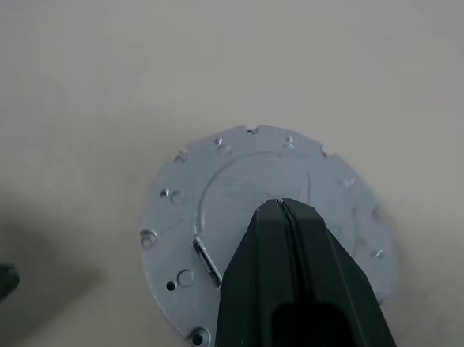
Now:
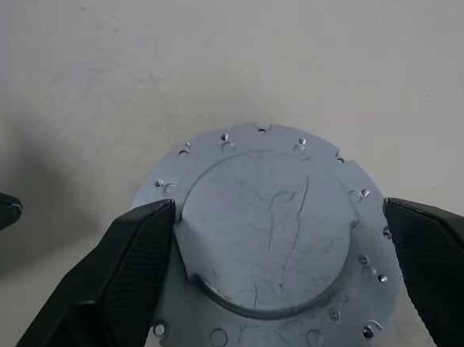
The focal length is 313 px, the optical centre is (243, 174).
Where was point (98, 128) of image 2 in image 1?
[75, 182]
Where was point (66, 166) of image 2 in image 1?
[53, 226]
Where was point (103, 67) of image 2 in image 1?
[62, 124]
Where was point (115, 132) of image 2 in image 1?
[93, 183]
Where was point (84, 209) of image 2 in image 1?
[85, 262]
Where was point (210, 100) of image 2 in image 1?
[177, 133]
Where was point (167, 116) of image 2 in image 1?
[140, 156]
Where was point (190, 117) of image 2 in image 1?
[163, 152]
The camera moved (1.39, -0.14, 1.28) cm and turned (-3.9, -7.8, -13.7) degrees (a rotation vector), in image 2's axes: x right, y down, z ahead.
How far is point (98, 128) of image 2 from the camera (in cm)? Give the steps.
Match in image 1: (75, 182)
Lens distortion: small
Corrected for the turn = (75, 182) rotated by (3.9, 7.8, 13.7) degrees = (131, 128)
Shift in x = 131 - 98 = 33 px
Pixels from centre = 131 - 243 = -112 px
Depth = (focal length * move right - pixels from centre * move ahead) / shift = (313 * 1.39 - (-112) * 1.28) / 33 = (435.07 - (-143.36)) / 33 = 578.43 / 33 = 17.5 cm
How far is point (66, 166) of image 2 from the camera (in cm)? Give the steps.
Match in image 1: (53, 226)
Lens distortion: small
Corrected for the turn = (53, 226) rotated by (3.9, 7.8, 13.7) degrees = (104, 164)
Shift in x = 104 - 66 = 38 px
Pixels from centre = 104 - 243 = -139 px
Depth = (focal length * move right - pixels from centre * move ahead) / shift = (313 * 1.39 - (-139) * 1.28) / 38 = (435.07 - (-177.92)) / 38 = 612.99 / 38 = 16.1 cm
